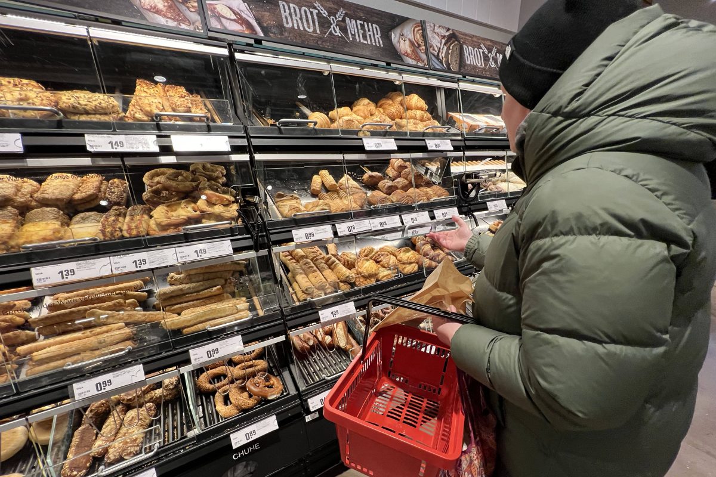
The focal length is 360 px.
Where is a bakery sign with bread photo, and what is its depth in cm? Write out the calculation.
Position in the image: (463, 51)
Edge pixels: (427, 40), (500, 64)
Size in the image = √((500 − 427)² + (64 − 40)²) = 77 px
Real size ≈ 40.0 cm
Depth = focal length × real size ÷ size in the image = 360 × 40.0 ÷ 77 = 187.0 cm
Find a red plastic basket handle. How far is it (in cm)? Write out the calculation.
Position in the image: (409, 306)
Edge pixels: (366, 318), (470, 318)
Size in the image = 470 − 366 = 104 px
Real size ≈ 23.6 cm
Depth = focal length × real size ÷ size in the image = 360 × 23.6 ÷ 104 = 81.7 cm
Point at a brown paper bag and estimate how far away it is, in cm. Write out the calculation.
Position in the image: (434, 296)
Edge pixels: (372, 330), (466, 276)
Size in the image = √((466 − 372)² + (330 − 276)²) = 108 px
Real size ≈ 28.6 cm
Depth = focal length × real size ÷ size in the image = 360 × 28.6 ÷ 108 = 95.3 cm
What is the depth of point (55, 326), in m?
1.022
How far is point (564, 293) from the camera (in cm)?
59.4
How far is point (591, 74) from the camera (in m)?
0.622
